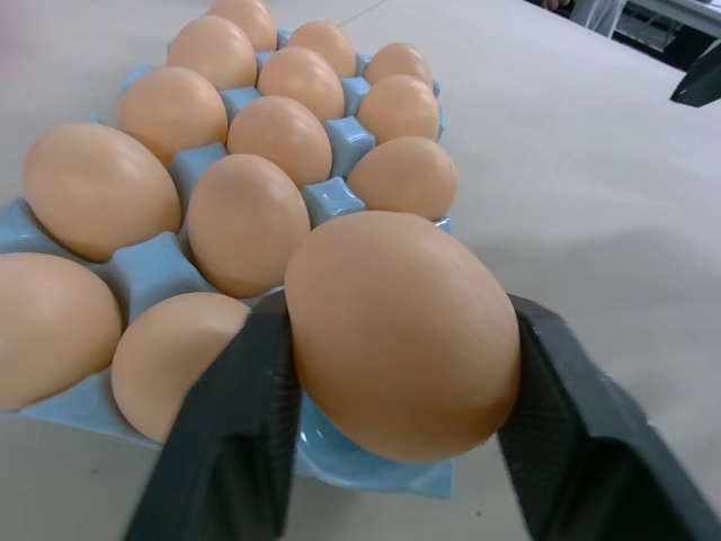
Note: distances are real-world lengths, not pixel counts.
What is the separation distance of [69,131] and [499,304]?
0.136 meters

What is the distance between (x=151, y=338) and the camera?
0.104 meters

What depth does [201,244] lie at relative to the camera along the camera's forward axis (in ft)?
0.441

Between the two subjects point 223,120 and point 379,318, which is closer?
point 379,318

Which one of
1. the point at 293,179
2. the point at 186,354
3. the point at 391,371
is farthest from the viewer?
the point at 293,179

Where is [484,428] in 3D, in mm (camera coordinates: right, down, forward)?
(21, 26, 72)

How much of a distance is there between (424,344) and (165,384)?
2.63 inches

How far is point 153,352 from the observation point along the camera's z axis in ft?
0.339

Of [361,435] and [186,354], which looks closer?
[361,435]

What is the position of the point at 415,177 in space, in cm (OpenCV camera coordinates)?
(2.2, -3.7, 17.3)

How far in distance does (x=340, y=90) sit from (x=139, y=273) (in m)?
0.123

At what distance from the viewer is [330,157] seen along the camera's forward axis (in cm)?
17.6

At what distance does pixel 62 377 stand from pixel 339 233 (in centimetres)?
8.2

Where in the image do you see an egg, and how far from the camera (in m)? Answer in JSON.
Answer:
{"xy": [399, 333], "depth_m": 0.070}

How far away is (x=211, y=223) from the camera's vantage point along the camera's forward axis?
13.2 cm

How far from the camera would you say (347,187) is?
173 millimetres

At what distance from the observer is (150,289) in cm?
12.8

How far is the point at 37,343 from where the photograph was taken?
0.103m
